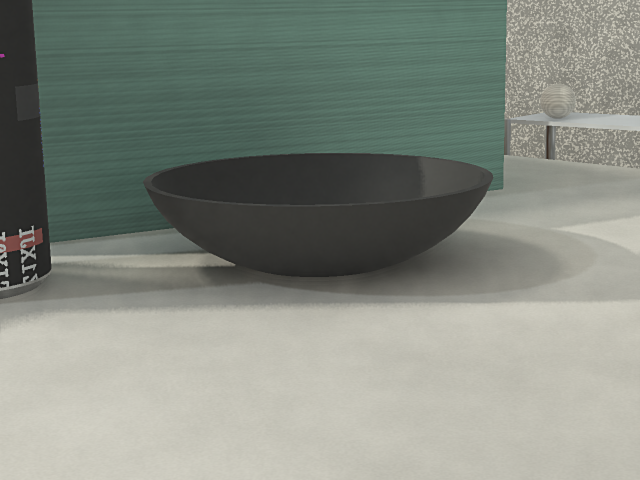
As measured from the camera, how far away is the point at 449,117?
0.54 meters

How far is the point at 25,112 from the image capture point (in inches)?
14.00

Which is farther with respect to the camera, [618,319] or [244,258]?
[244,258]

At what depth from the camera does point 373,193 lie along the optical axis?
1.497 ft

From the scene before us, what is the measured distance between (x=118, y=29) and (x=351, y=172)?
0.12 m

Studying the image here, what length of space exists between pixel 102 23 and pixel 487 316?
21.8cm

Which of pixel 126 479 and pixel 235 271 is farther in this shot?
pixel 235 271

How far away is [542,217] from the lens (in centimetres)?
48.6

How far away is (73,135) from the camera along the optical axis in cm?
44.7

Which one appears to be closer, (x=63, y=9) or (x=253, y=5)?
(x=63, y=9)

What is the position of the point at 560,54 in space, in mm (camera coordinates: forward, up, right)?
(2931, 518, 672)

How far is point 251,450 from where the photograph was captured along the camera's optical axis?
0.23 metres

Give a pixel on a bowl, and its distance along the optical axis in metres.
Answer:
(318, 227), 0.345 metres

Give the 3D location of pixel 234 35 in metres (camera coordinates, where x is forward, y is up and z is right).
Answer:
(0.474, 0.092, -0.039)

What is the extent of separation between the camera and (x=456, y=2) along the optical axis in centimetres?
52.9

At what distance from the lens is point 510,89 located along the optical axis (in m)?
3.05

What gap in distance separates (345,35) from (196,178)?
0.376 feet

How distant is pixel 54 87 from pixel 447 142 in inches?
8.07
